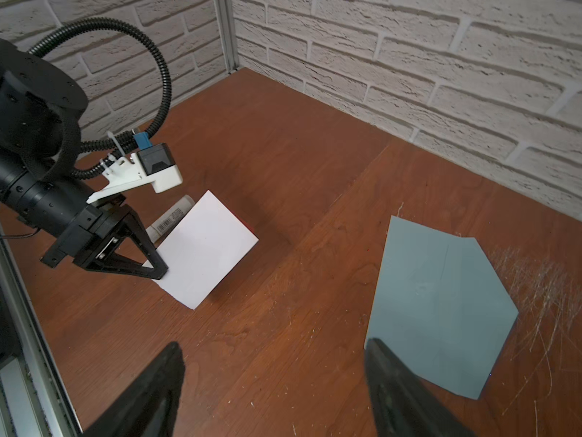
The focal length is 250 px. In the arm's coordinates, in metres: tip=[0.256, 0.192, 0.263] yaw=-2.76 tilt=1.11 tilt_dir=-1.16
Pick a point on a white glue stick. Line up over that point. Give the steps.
White glue stick: pixel (170, 219)
Where the gripper would land: (284, 391)
Gap right in the picture: about -0.193 m
Gap up in the picture: about 0.237 m
Picture right, in the arm's axes = (cos(yaw), sin(yaw)) = (cos(-2.76), sin(-2.76)) = (-0.928, -0.372)
Picture up, in the arm's axes = (-sin(yaw), cos(yaw)) = (0.372, -0.928)
Move = gap right * picture right + gap up * picture up = -0.193 * (-0.928, -0.372) + 0.237 * (0.372, -0.928) = (0.267, -0.148) m
New position = tip + move = (0.256, 0.192) + (0.267, -0.148) = (0.523, 0.044) m
Length of the move = sqrt(0.267^2 + (-0.148)^2) = 0.305 m
Lined up before moving (within 0.02 m)? 0.305 >= 0.02, so no
